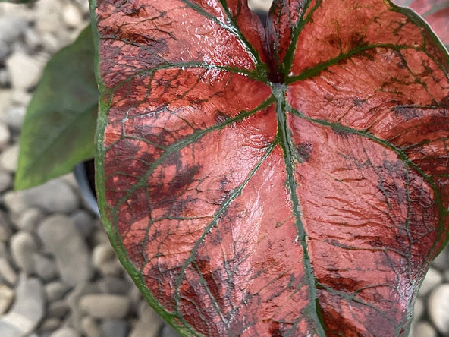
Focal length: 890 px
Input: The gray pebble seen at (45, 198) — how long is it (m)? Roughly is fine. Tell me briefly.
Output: That's around 0.03 m.
